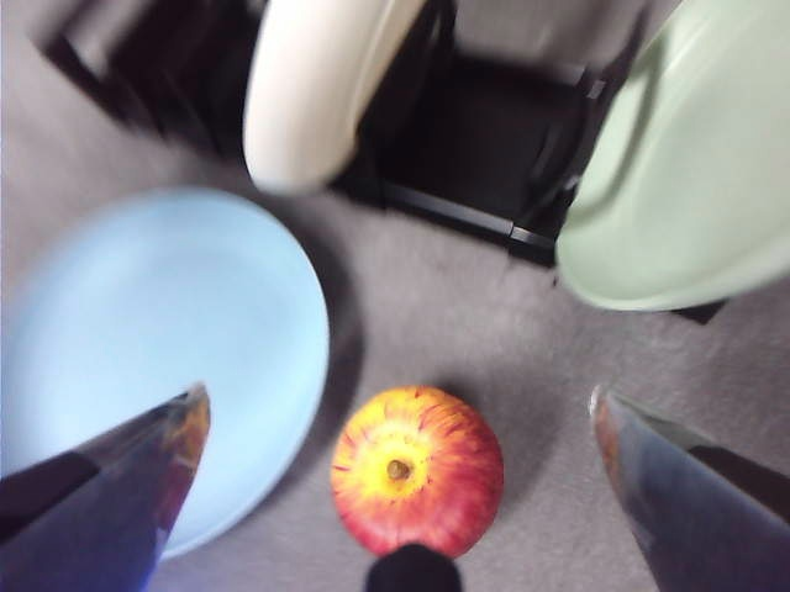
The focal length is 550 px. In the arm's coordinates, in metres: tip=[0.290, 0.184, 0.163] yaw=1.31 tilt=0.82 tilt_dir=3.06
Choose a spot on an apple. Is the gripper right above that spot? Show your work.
Apple: pixel (417, 474)
Where the gripper would land: (442, 455)
Gap right in the picture: about -0.010 m
Gap up in the picture: about -0.007 m
Picture right, in the arm's axes = (cos(yaw), sin(yaw)) = (cos(1.31), sin(1.31)) = (0.258, 0.966)
Picture up, in the arm's axes = (-sin(yaw), cos(yaw)) = (-0.966, 0.258)
Move = gap right * picture right + gap up * picture up = -0.010 * (0.258, 0.966) + (-0.007) * (-0.966, 0.258) = (0.004, -0.011) m
New position = tip + move = (0.290, 0.184) + (0.004, -0.011) = (0.294, 0.173) m
Distance to move = sqrt(0.004^2 + (-0.011)^2) = 0.012 m
Lined up (within 0.02 m)? 0.012 < 0.02, so yes
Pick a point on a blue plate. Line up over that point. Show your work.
Blue plate: pixel (185, 286)
Where the gripper would land: (442, 455)
Gap right in the picture: about -0.156 m
Gap up in the picture: about 0.106 m
Picture right, in the arm's axes = (cos(yaw), sin(yaw)) = (cos(1.31), sin(1.31)) = (0.258, 0.966)
Picture up, in the arm's axes = (-sin(yaw), cos(yaw)) = (-0.966, 0.258)
Move = gap right * picture right + gap up * picture up = -0.156 * (0.258, 0.966) + 0.106 * (-0.966, 0.258) = (-0.143, -0.123) m
New position = tip + move = (0.290, 0.184) + (-0.143, -0.123) = (0.147, 0.061) m
Distance to move = sqrt((-0.143)^2 + (-0.123)^2) = 0.189 m
Lined up before moving (within 0.02 m)? 0.189 >= 0.02, so no
